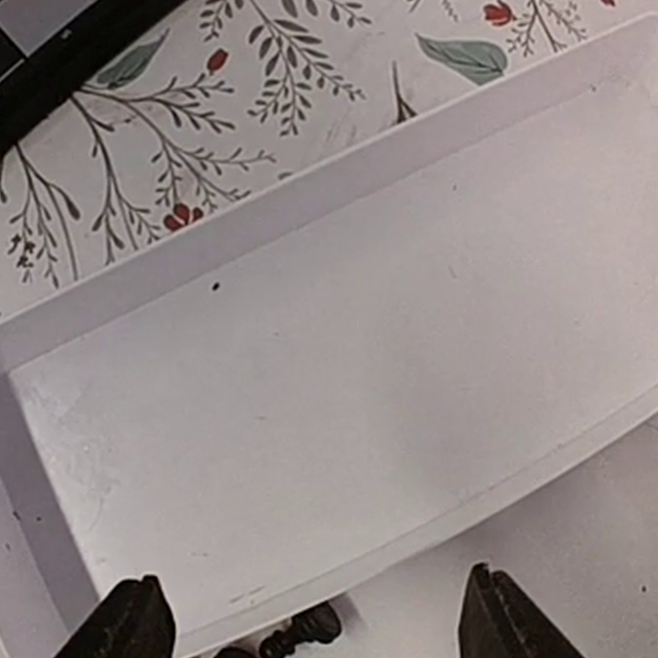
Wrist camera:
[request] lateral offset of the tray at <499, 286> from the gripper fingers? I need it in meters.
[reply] 0.060 meters to the right or so.
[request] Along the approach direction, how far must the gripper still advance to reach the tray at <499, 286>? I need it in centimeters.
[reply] 11.8 centimeters more.
